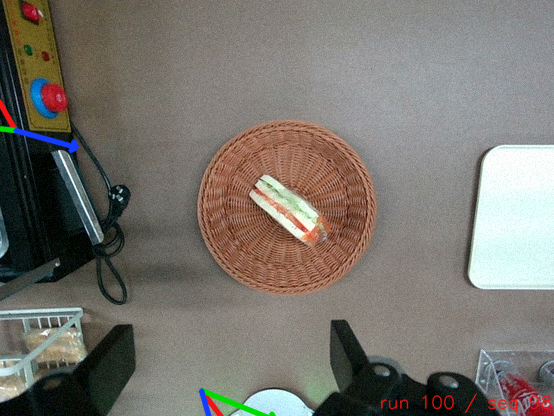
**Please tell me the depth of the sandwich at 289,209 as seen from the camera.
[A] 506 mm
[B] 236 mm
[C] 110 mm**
[A]

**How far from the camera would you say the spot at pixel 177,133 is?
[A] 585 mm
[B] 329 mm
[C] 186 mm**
[A]

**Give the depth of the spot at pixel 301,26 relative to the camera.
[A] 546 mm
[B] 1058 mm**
[A]

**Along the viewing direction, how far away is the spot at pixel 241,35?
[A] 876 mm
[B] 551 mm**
[B]

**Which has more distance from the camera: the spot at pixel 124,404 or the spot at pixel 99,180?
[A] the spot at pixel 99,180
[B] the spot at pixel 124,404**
[B]

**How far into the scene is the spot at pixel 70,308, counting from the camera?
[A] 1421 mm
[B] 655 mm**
[B]

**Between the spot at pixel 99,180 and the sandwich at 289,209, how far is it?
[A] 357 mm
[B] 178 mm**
[A]

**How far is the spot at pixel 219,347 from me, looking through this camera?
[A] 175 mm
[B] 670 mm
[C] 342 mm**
[B]

